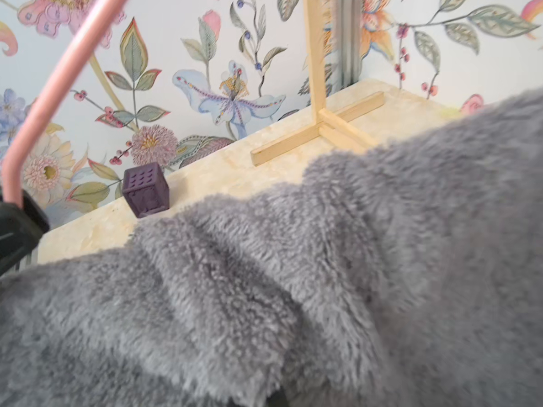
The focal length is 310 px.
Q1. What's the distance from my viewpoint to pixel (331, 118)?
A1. It's 51.2 cm away.

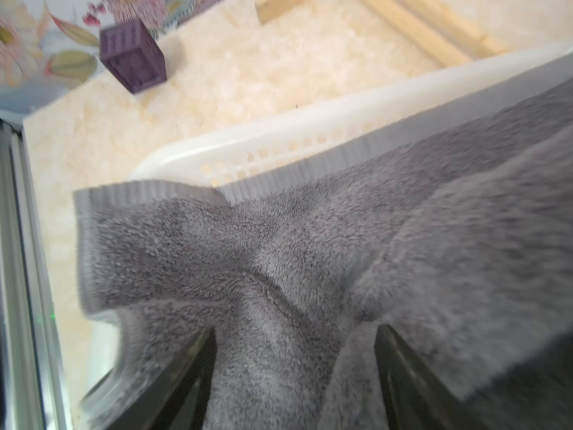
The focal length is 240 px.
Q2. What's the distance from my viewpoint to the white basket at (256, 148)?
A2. It's 15.8 cm away.

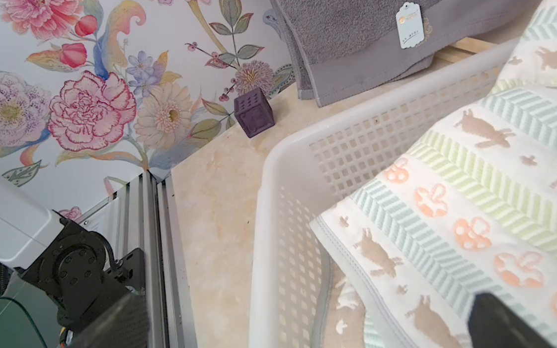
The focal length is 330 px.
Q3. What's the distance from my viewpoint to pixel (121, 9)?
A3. It's 57.8 cm away.

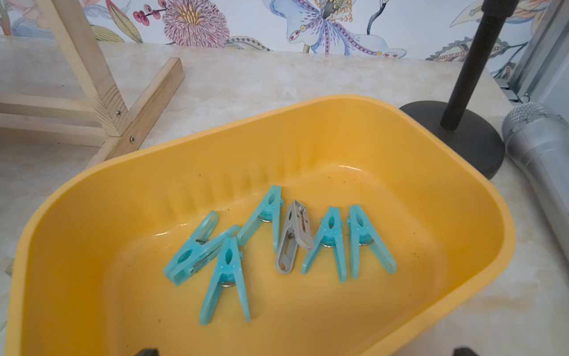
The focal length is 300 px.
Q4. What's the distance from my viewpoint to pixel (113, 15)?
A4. It's 44.0 cm away.

